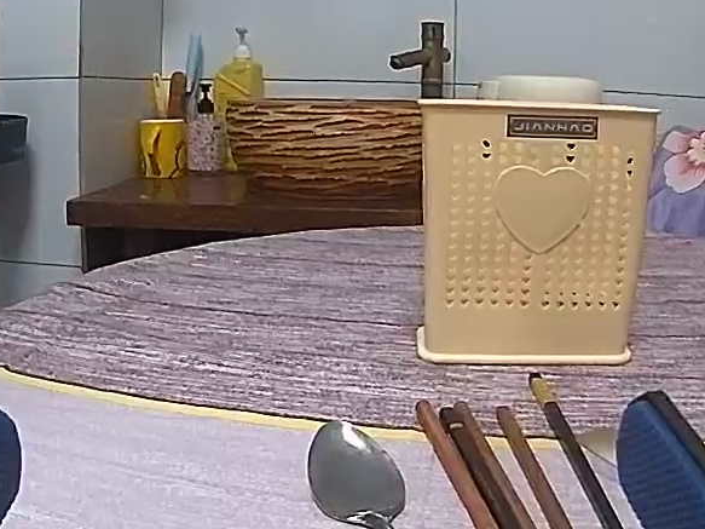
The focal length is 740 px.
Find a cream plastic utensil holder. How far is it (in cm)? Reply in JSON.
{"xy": [536, 193], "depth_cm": 40.8}
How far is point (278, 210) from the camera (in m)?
1.020
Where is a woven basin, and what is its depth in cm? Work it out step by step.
Position in the image: (294, 144)
Endpoints: (322, 191), (323, 100)
Span in pixels = √((323 − 322)² + (191 − 100)²) = 91 px
True span ≈ 13.0 cm
Depth = focal length × true span / span in pixels = 740 × 13.0 / 91 = 105.7 cm
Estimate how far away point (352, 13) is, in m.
1.438
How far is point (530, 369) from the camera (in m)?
0.418
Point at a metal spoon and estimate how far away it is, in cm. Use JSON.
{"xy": [354, 477], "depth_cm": 27.3}
